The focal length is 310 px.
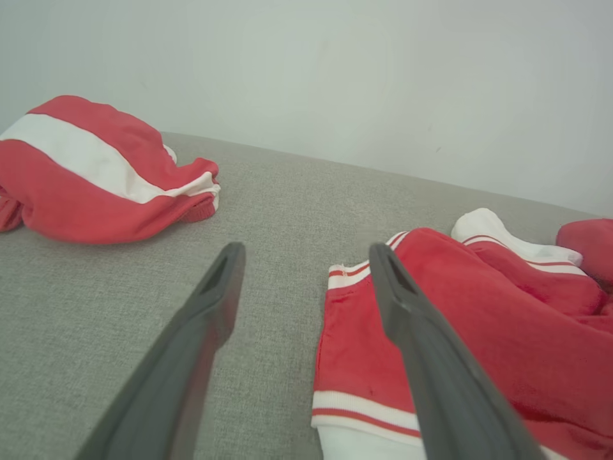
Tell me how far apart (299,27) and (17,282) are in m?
0.536

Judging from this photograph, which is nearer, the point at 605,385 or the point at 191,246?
the point at 605,385

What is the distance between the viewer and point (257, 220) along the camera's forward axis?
27.7cm

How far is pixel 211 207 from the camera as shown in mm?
266

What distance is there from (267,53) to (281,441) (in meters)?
0.581

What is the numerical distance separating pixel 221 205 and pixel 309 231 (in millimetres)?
87

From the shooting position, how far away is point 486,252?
23.0cm

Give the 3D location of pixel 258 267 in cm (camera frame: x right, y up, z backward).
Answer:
(-3.6, -2.8, -23.0)

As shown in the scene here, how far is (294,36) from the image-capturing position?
0.536 m

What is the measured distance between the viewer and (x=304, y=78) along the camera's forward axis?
22.36 inches

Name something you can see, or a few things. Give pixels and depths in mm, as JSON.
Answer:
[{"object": "garment", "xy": [493, 331], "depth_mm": 166}]

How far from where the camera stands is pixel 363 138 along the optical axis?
2.033ft

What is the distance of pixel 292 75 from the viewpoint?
565mm

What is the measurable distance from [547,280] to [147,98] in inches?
26.52

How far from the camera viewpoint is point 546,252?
0.973 feet

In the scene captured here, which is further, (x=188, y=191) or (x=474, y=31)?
(x=474, y=31)

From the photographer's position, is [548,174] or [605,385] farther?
[548,174]

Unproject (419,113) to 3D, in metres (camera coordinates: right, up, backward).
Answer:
(0.213, 0.220, -0.594)
